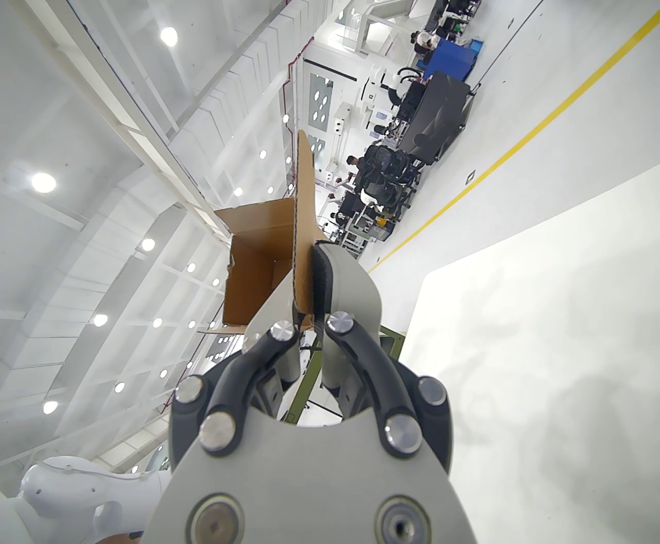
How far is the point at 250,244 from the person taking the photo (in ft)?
0.75

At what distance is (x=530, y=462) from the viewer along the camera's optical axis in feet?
0.77

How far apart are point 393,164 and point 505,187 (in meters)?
3.09

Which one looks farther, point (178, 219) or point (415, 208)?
point (178, 219)

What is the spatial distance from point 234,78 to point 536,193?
514.4 cm

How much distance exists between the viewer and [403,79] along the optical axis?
11.536 feet

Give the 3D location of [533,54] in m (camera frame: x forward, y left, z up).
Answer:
(2.011, -2.038, 1.992)

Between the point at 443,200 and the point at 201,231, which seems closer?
the point at 443,200

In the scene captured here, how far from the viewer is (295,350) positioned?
0.284 feet

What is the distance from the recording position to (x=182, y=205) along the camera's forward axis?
4.70 meters

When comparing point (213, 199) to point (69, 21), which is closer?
point (69, 21)

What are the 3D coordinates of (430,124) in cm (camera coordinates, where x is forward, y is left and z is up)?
(361.5, -173.0, 215.7)

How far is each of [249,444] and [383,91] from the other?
4683 millimetres

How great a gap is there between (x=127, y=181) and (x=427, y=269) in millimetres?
4471

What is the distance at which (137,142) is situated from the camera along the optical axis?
11.364 ft

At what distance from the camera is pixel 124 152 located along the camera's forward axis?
3598mm

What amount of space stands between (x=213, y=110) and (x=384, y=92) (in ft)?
9.71

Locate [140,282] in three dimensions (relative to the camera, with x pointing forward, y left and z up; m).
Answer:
(4.439, 3.214, -0.291)

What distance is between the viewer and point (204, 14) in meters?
3.62

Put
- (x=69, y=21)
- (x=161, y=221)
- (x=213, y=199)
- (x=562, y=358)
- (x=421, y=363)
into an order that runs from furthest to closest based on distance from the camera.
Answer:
(x=213, y=199)
(x=161, y=221)
(x=69, y=21)
(x=421, y=363)
(x=562, y=358)

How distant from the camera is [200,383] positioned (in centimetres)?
7.3

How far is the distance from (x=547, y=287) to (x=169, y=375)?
8015 mm

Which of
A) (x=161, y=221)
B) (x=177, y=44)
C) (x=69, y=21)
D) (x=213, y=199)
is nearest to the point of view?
(x=69, y=21)
